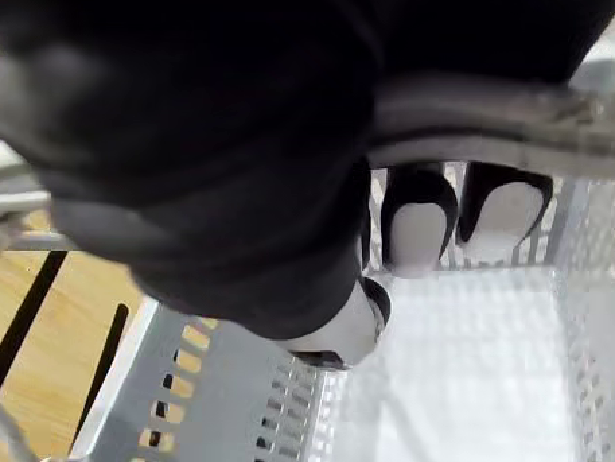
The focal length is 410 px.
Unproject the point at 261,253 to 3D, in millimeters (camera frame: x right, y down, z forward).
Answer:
(-8, 4, 70)

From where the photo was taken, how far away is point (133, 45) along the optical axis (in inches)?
1.81

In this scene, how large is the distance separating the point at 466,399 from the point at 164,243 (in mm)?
315

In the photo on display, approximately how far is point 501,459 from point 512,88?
0.991 ft

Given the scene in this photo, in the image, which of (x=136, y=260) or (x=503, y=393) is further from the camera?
(x=503, y=393)

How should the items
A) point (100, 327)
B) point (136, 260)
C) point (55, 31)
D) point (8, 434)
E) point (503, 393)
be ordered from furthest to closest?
point (100, 327)
point (503, 393)
point (8, 434)
point (136, 260)
point (55, 31)

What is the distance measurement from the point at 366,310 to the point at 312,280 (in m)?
0.03

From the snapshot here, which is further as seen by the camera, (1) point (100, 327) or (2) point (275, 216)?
(1) point (100, 327)

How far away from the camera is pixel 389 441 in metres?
0.32

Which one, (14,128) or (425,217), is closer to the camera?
(14,128)

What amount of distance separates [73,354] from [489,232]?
547 mm

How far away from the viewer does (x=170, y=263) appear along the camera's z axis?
0.07m

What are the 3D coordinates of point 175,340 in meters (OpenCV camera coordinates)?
(-0.074, 0.062, 0.234)

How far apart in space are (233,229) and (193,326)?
20.6 centimetres

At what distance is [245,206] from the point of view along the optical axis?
61 millimetres

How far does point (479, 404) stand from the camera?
0.30 metres

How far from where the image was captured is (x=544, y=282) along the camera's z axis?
32.3cm

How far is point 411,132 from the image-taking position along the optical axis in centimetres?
7.4

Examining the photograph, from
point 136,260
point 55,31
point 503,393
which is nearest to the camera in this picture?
point 55,31

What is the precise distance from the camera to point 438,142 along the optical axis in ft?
0.24

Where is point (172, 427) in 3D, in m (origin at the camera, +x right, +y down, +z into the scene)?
(-0.073, 0.107, 0.220)

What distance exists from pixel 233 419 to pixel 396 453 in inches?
5.64

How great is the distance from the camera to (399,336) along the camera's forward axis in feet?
1.19
